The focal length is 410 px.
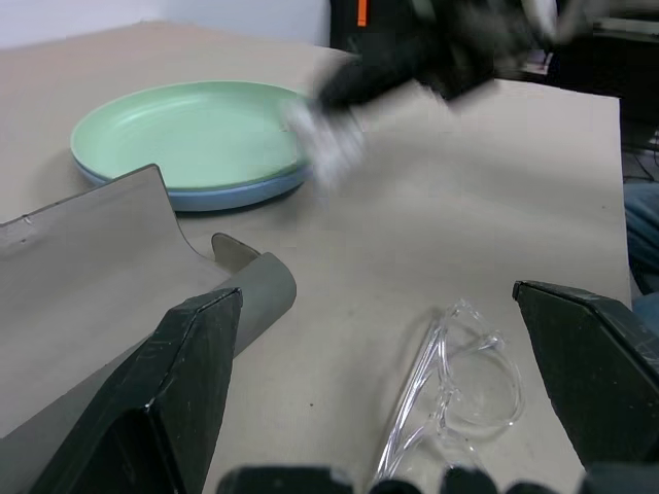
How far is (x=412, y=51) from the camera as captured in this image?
7.41 inches

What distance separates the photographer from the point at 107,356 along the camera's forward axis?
17.7cm

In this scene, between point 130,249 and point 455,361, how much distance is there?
0.559 feet

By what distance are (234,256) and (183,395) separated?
0.474 feet

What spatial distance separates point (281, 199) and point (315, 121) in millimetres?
68

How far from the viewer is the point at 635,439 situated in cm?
6.3

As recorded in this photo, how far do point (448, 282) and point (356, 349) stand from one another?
73mm

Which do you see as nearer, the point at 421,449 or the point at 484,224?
the point at 421,449

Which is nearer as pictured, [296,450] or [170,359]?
[170,359]

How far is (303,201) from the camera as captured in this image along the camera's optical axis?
0.283 m

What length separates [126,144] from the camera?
0.329 meters

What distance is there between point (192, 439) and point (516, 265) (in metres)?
0.229

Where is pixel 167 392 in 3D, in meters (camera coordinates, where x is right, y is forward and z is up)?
(-0.025, 0.061, -0.022)

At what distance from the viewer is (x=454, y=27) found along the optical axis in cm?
18.0

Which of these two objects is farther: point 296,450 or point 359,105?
point 359,105

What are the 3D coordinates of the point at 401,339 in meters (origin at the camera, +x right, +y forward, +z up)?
(0.035, 0.202, -0.045)

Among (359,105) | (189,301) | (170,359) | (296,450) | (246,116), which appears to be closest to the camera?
(170,359)

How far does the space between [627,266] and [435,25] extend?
19.1 centimetres

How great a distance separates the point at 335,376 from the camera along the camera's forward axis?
18.4 cm

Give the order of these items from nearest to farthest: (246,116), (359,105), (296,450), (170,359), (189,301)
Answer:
(170,359), (189,301), (296,450), (359,105), (246,116)

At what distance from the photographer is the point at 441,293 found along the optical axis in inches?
8.93

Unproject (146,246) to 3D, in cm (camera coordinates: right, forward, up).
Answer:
(-9.6, 21.3, 0.1)

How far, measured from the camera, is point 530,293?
0.319ft
